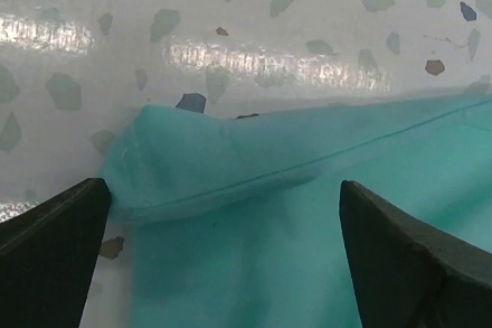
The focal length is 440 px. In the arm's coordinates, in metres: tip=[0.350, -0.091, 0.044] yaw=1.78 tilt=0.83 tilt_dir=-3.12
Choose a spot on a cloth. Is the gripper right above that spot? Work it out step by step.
Cloth: at (243, 291)
Where the gripper would land: (212, 179)
Gap right in the picture ≈ 0.013 m
Gap up in the picture ≈ -0.049 m
Picture right, in the arm's axes = (cos(yaw), sin(yaw)) = (cos(1.78), sin(1.78)) = (-0.208, 0.978)
Picture up, in the arm's axes = (-sin(yaw), cos(yaw)) = (-0.978, -0.208)
Move = gap right × picture right + gap up × picture up = 0.013 × (-0.208, 0.978) + (-0.049) × (-0.978, -0.208) = (0.045, 0.023) m
Goal = tip + move = (0.350, -0.091) + (0.045, 0.023) = (0.395, -0.068) m
Distance to move = √(0.045² + 0.023²) = 0.051 m
Lined up (within 0.02 m)? 0.051 ≥ 0.02, so no
